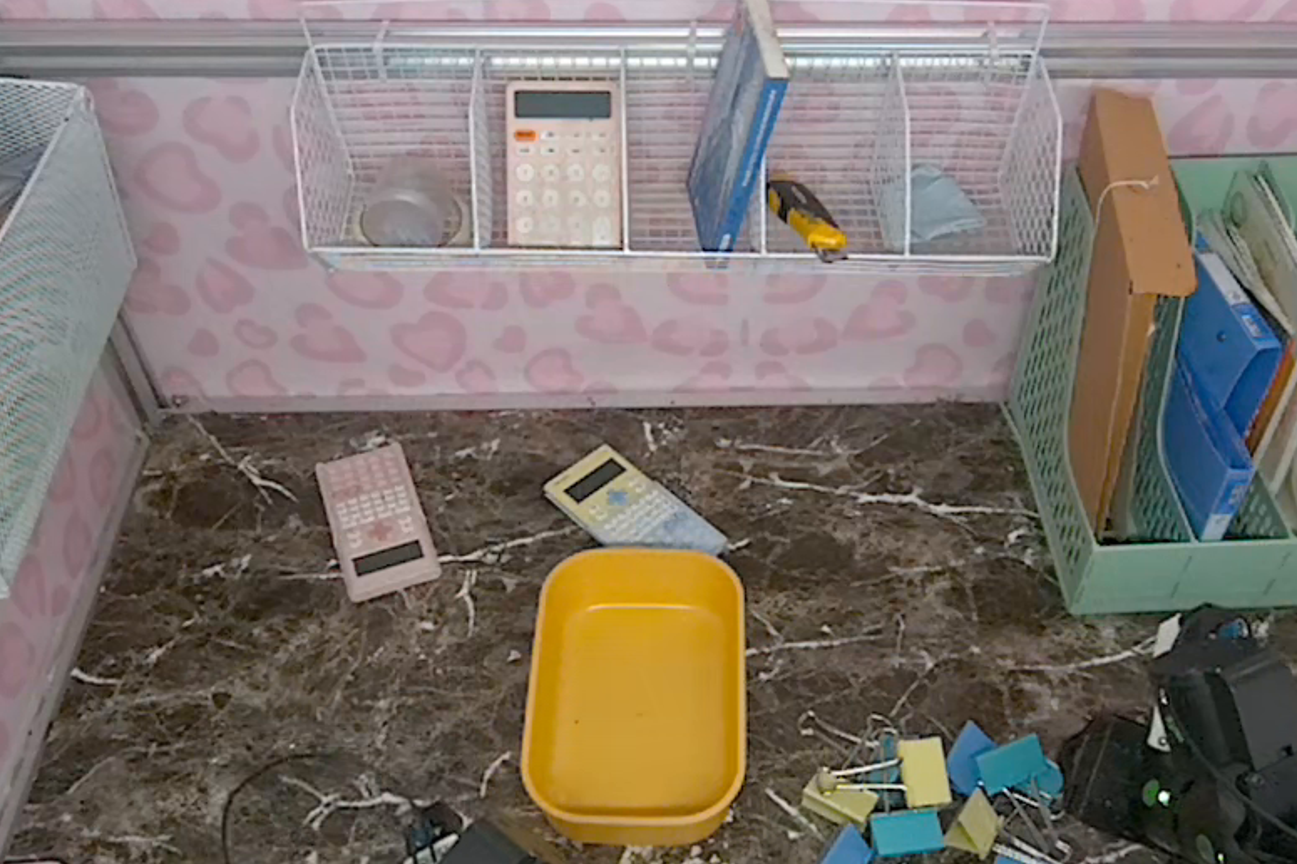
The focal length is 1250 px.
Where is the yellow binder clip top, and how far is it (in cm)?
(926, 767), 94.6 cm
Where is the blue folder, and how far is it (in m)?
(1225, 359), 0.984 m
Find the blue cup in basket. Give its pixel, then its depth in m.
(924, 206), 1.034 m
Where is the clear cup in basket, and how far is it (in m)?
(394, 220), 0.980 m
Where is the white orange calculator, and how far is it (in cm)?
(563, 174), 96.3 cm
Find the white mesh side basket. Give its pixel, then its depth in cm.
(34, 173), 83.7 cm
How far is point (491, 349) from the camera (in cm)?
123.0
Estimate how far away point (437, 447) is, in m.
1.204
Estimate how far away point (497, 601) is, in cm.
108.9
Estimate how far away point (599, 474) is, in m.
1.162
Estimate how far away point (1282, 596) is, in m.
1.057
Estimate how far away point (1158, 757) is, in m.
0.727
